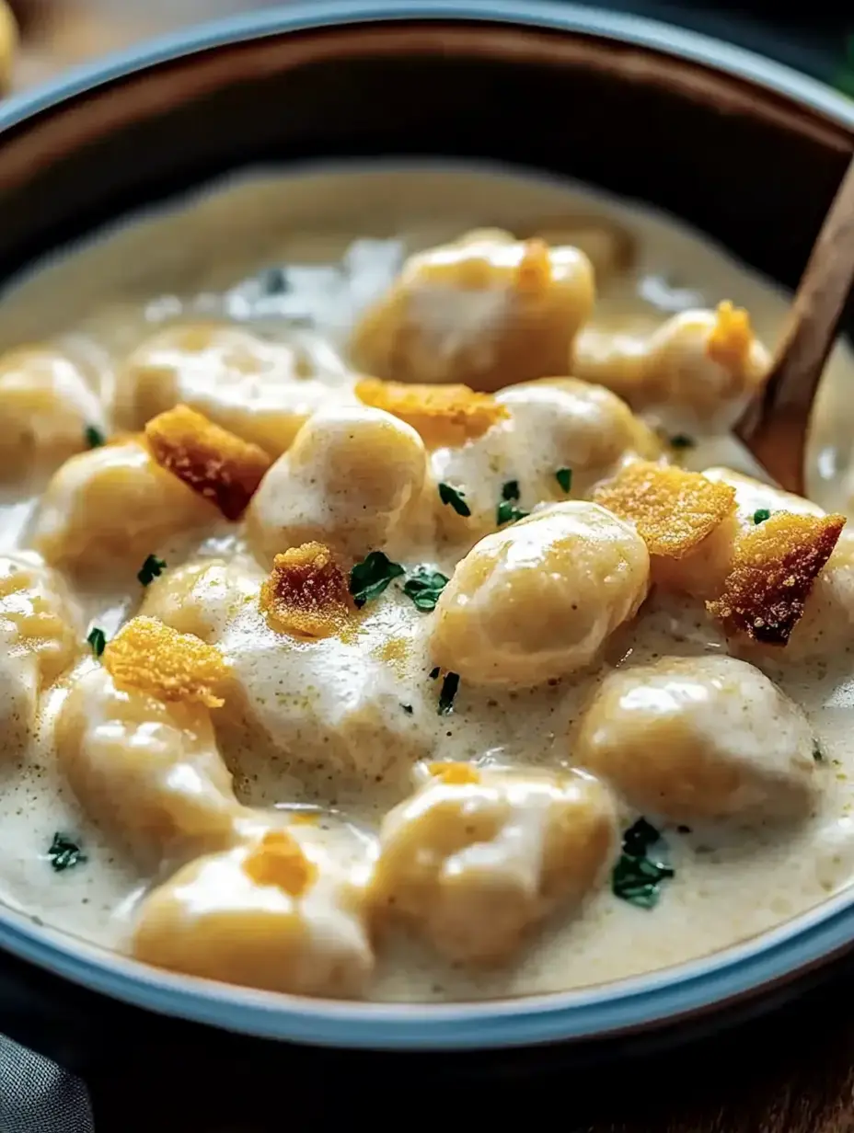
1. Between the chopped parsley located at (640, 865) and the golden crispy bit located at (434, 409), how far is it? Measure in cm. Just the number.
8
2. The pale dumpling located at (698, 741) width? Measure in cm. Just the number.
2
3. How long is the golden crispy bit located at (434, 409) at its longest point? Measure in cm. Just the number.
2
4. In this image, is the chopped parsley located at (640, 865) narrower than 2 cm? Answer yes or no.
Yes.
5. Give me the depth of the chopped parsley located at (640, 865). Measure in cm. Just the number.
29
